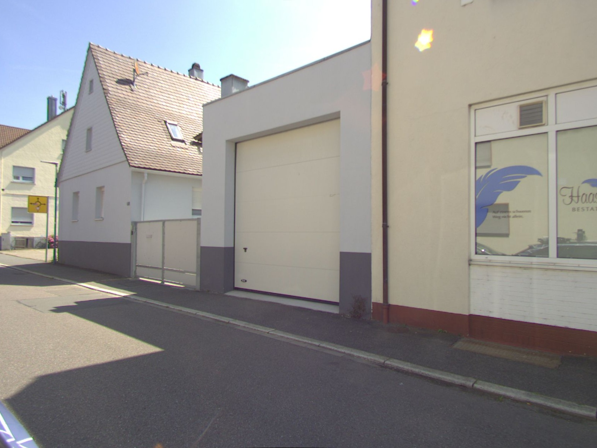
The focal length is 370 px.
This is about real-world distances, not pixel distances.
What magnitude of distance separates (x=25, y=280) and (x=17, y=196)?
24500mm

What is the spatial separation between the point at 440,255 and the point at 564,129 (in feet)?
7.30

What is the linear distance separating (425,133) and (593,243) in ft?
8.55

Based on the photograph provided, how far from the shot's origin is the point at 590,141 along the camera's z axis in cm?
470

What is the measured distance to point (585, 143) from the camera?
4.73 m

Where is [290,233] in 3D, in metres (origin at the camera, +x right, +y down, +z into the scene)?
(-0.18, 0.21, 8.09)

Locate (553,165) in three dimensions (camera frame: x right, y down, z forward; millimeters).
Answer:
(3283, -736, 4880)

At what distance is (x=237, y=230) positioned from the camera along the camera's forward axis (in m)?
9.20

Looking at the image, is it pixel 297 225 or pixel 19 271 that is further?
pixel 19 271

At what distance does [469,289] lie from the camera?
5382mm

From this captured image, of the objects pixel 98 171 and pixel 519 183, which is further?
pixel 98 171

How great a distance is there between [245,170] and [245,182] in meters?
0.28

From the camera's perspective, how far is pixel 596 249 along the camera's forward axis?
15.1 feet

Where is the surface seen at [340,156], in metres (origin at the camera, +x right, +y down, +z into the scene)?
(0.83, -1.29, 7.32)

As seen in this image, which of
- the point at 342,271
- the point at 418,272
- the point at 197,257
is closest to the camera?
the point at 418,272

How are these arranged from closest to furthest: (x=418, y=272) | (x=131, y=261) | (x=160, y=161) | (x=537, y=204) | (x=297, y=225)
(x=537, y=204) < (x=418, y=272) < (x=297, y=225) < (x=131, y=261) < (x=160, y=161)

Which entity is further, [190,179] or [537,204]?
[190,179]

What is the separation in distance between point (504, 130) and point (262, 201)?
5.09 meters

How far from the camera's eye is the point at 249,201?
8.96 metres

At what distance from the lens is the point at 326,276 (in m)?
7.43

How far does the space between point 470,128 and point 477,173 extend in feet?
2.10

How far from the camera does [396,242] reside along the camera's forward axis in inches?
243

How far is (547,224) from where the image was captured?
4948 millimetres
